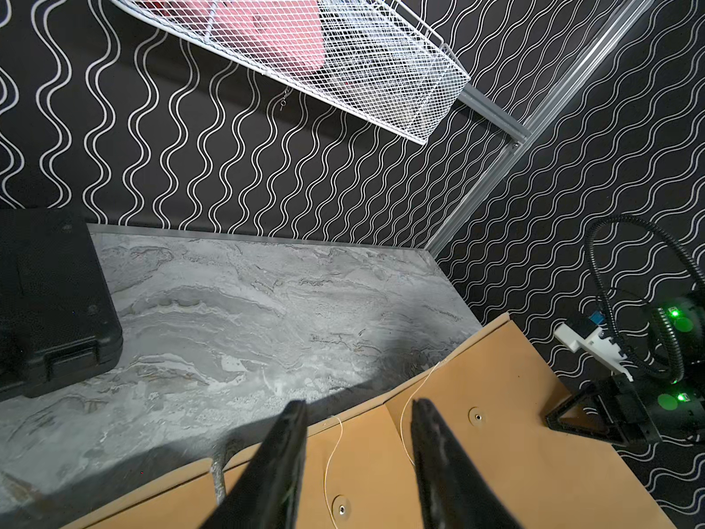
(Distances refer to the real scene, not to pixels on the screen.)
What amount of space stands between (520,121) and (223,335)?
819mm

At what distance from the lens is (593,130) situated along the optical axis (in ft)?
2.152

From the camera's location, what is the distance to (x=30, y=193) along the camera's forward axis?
398mm

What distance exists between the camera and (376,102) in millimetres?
360

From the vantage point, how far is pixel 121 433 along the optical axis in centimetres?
30.5

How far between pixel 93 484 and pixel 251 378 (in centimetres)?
16.3

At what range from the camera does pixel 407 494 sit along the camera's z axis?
1.323 feet

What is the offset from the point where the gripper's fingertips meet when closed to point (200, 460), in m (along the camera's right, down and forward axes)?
(-0.153, 0.135, 0.210)

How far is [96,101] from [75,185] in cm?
12.0

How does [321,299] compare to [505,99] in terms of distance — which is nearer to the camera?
[321,299]

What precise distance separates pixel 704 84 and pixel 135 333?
3.327 ft

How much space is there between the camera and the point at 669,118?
0.555 meters

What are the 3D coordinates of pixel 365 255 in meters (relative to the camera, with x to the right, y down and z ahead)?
(0.035, -0.023, 0.738)

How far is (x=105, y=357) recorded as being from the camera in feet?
0.992

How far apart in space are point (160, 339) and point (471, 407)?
403 millimetres

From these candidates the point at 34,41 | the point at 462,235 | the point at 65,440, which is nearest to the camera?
the point at 65,440

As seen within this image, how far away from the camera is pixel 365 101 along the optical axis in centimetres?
35.3

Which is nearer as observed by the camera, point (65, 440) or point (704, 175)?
point (65, 440)

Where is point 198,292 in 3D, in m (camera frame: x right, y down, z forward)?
(-0.224, 0.037, 0.442)

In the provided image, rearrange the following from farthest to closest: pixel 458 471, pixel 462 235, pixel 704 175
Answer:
pixel 462 235 > pixel 704 175 > pixel 458 471

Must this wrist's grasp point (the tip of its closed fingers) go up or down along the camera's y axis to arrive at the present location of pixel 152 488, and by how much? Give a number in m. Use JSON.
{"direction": "down", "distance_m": 0.143}

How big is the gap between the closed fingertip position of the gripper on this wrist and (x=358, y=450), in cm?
36.3

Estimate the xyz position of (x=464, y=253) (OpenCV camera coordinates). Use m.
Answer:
(0.356, -0.036, 0.927)

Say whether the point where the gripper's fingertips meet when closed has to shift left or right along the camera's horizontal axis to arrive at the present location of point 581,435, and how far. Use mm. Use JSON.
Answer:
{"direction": "right", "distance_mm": 237}

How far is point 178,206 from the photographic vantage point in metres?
0.493

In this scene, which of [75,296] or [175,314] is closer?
[75,296]

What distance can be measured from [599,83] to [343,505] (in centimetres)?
92.8
